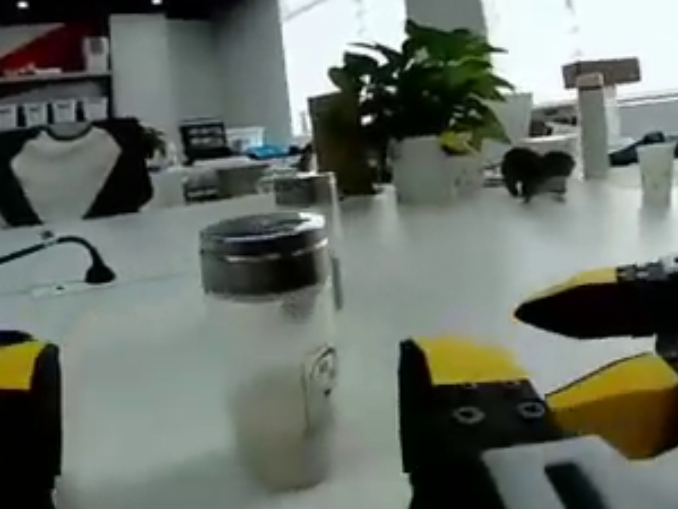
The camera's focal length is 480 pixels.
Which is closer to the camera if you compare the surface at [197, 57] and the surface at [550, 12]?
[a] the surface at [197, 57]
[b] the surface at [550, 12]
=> [b]
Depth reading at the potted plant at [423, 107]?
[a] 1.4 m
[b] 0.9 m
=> [b]
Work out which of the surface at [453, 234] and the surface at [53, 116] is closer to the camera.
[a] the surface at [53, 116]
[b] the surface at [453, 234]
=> [b]
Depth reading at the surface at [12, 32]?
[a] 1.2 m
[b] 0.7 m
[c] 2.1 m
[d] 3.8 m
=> [d]
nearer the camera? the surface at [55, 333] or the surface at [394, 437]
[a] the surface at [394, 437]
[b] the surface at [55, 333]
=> [a]
